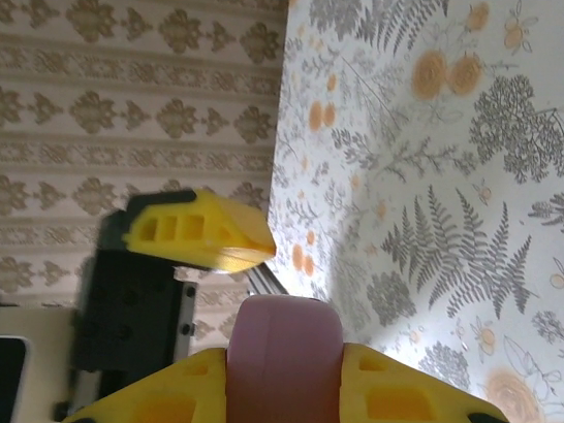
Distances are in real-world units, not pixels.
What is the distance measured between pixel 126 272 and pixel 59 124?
1.823 ft

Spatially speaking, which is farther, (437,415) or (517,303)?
(517,303)

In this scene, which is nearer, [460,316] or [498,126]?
[498,126]

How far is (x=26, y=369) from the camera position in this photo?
15.0 cm

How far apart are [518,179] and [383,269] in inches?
6.53

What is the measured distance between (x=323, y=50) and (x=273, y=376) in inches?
19.65

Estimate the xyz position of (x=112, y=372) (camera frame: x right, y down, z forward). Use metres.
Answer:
(-0.077, 0.073, 0.180)

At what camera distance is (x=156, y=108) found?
0.682 m

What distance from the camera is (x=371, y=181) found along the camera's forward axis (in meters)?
0.416

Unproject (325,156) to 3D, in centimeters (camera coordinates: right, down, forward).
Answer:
(5.5, -7.0, 51.2)

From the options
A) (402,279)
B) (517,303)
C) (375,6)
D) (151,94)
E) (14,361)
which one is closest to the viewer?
(14,361)

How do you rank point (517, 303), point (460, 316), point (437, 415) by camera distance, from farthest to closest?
point (460, 316) > point (517, 303) > point (437, 415)

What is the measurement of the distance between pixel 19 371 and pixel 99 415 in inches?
4.39

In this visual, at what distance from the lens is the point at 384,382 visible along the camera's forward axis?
7.2 cm

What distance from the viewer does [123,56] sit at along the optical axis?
64.3 centimetres

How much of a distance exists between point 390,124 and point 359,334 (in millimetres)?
223

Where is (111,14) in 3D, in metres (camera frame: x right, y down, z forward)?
(-0.266, -0.306, 0.621)

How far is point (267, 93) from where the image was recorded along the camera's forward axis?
738mm

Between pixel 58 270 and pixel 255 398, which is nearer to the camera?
pixel 255 398

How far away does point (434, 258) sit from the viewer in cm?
33.0

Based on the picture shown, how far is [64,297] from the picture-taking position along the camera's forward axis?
718 mm

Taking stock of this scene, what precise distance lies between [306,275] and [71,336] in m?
0.409

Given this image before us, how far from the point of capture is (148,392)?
0.070m
